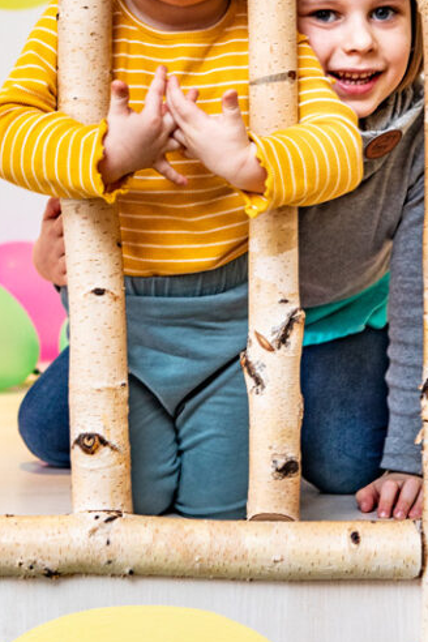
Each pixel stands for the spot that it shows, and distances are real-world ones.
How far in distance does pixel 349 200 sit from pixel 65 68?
0.37m

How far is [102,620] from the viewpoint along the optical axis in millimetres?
1141

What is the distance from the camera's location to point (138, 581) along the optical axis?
1.14m

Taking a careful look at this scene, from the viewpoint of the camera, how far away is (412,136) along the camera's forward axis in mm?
1358

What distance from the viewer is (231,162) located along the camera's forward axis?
1.05m

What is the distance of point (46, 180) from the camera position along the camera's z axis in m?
1.06

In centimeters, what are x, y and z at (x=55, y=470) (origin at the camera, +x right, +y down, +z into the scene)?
(-16, 15, 142)

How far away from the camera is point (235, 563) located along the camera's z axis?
1123mm

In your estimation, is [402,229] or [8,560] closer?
[8,560]

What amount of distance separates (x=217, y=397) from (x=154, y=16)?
0.35 m

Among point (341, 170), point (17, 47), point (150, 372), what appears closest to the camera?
point (341, 170)

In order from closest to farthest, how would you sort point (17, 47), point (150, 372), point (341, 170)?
point (341, 170) → point (150, 372) → point (17, 47)

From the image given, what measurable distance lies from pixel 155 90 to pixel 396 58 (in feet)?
1.13

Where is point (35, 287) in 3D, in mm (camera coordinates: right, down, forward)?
(-312, -59, 2405)

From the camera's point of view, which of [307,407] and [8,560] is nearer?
[8,560]

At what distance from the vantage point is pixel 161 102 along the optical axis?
1.05m

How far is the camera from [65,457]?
1.43 m

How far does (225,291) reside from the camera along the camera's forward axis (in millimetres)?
1272

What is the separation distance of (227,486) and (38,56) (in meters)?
0.43

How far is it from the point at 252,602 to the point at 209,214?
1.10 ft

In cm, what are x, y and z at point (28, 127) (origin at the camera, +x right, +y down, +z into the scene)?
(-15, -15, 107)

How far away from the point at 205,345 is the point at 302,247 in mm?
168
